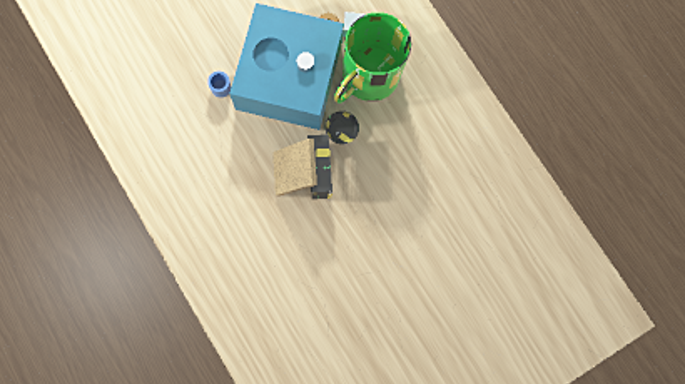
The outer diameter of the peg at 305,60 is 1 inch.
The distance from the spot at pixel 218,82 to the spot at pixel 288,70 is 5 inches.
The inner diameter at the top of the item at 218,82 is 1 inch.
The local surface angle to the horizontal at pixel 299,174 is 49 degrees.
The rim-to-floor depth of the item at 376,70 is 5 inches.
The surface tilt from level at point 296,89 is 0 degrees.
